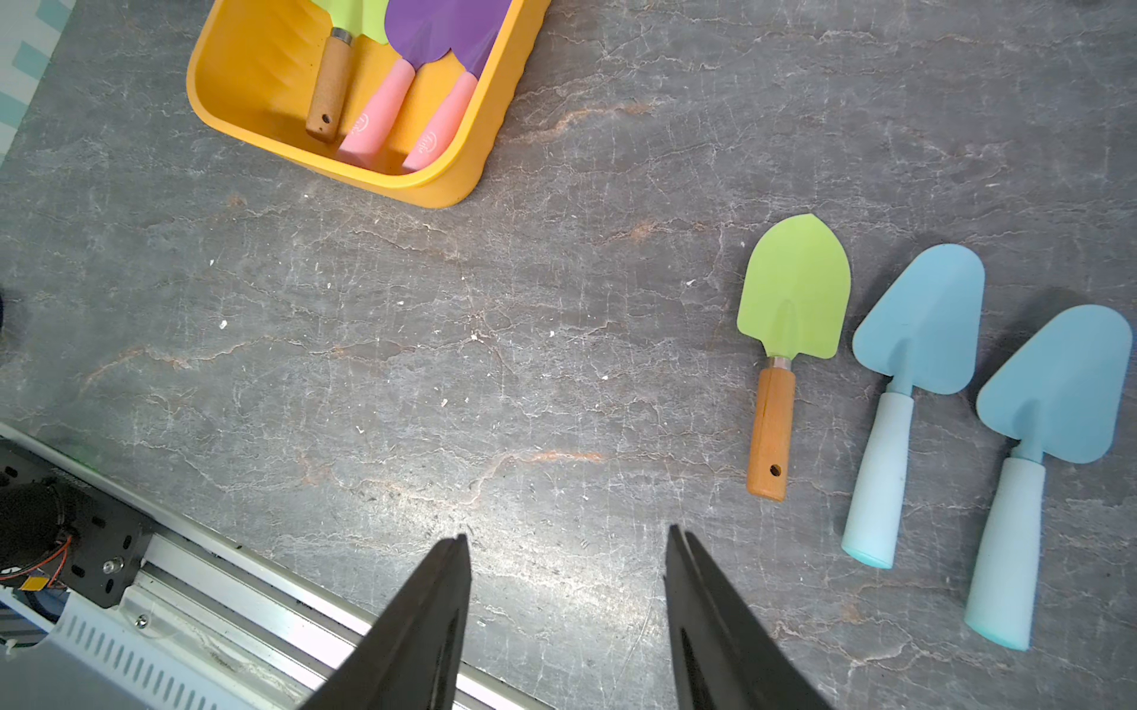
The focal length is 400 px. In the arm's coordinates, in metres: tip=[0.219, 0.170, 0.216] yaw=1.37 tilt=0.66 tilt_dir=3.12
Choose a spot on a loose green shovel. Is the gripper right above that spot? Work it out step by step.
Loose green shovel: at (794, 296)
Where the gripper would land: (599, 473)
Gap right in the picture: about 0.142 m
Gap up in the picture: about 0.120 m
Picture right, in the arm's axes = (cos(yaw), sin(yaw)) = (cos(1.37), sin(1.37)) = (0.199, 0.980)
Picture up, in the arm's axes = (-sin(yaw), cos(yaw)) = (-0.980, 0.199)
Move = gap right * picture right + gap up * picture up = 0.142 * (0.199, 0.980) + 0.120 * (-0.980, 0.199) = (-0.089, 0.163) m
Target = tip + move = (0.219, 0.170) + (-0.089, 0.163) = (0.130, 0.333) m
Length of the move = sqrt((-0.089)^2 + 0.163^2) = 0.186 m
Lined up (within 0.02 m)? 0.186 >= 0.02, so no
